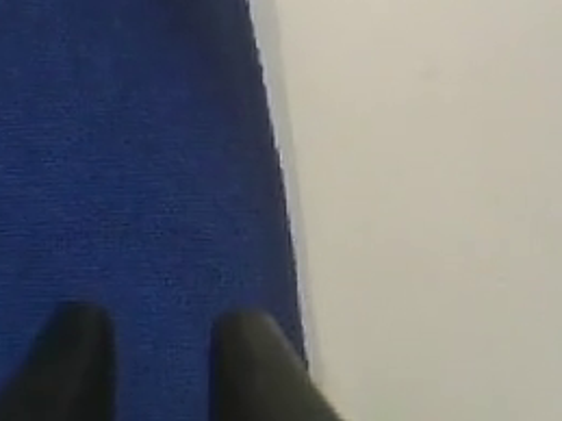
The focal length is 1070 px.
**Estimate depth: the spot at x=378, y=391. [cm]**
23.8

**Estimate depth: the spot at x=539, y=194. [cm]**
25.6

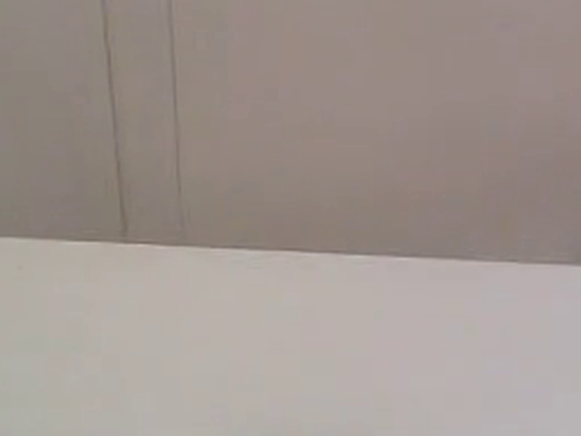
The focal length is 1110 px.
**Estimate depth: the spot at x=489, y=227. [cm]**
97.6

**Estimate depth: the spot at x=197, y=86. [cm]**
91.5

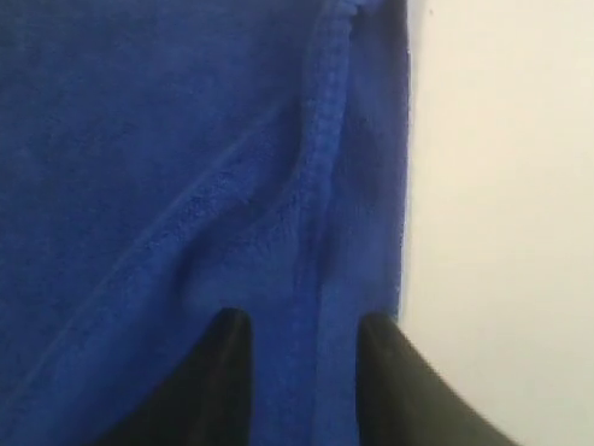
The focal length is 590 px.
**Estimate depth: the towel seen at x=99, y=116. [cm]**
18.2

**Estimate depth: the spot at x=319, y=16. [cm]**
17.4

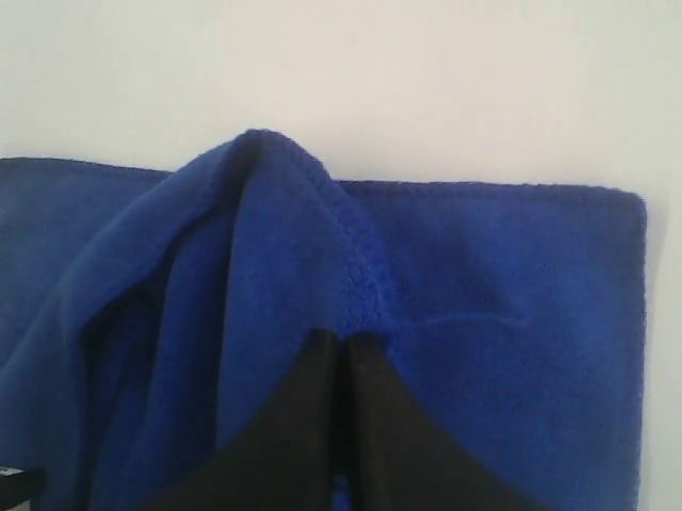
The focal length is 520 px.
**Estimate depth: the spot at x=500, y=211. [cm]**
16.8

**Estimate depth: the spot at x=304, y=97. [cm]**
20.4

